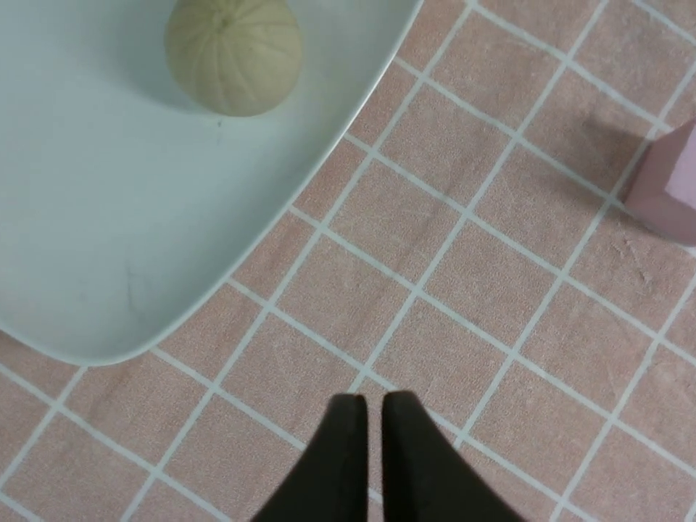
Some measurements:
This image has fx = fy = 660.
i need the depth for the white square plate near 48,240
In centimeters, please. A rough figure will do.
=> 27 cm
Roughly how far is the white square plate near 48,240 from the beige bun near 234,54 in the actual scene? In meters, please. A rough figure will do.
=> 0.11 m
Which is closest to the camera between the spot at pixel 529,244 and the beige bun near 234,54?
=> The beige bun near 234,54
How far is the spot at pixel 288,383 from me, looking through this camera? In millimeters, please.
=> 275 mm
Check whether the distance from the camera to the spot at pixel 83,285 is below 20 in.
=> Yep
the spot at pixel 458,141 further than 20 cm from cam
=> Yep
